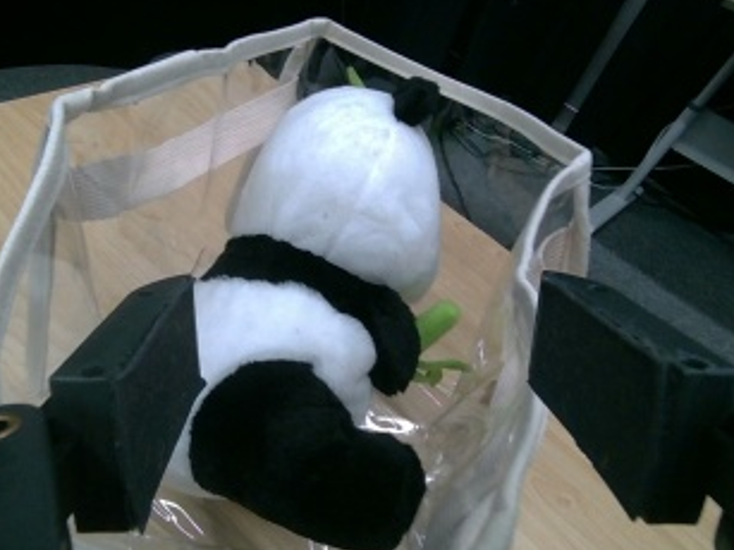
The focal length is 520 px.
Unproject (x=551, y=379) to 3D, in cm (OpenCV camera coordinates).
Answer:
(3.2, 1.8, 9.4)

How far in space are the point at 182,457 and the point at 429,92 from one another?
0.189 meters

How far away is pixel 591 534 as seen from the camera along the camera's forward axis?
339 mm

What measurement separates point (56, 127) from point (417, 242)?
145 millimetres

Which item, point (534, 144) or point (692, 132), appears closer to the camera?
point (534, 144)

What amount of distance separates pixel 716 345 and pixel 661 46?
963mm

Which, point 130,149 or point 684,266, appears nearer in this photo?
point 130,149

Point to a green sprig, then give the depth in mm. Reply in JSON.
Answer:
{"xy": [433, 326], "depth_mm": 254}

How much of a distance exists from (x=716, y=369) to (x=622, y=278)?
1714 mm

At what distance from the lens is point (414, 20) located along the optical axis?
1520 millimetres

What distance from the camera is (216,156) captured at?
0.277 m

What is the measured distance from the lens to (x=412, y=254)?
9.13 inches

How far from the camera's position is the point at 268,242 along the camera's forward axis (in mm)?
229

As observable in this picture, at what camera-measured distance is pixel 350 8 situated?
1.518m

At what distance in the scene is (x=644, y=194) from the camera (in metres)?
1.978

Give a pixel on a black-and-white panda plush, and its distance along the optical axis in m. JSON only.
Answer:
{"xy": [345, 199], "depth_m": 0.219}

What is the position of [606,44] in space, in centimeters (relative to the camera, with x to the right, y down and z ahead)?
(82.9, -80.6, 186.9)

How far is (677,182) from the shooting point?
1.947m

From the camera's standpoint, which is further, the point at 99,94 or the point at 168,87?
the point at 168,87
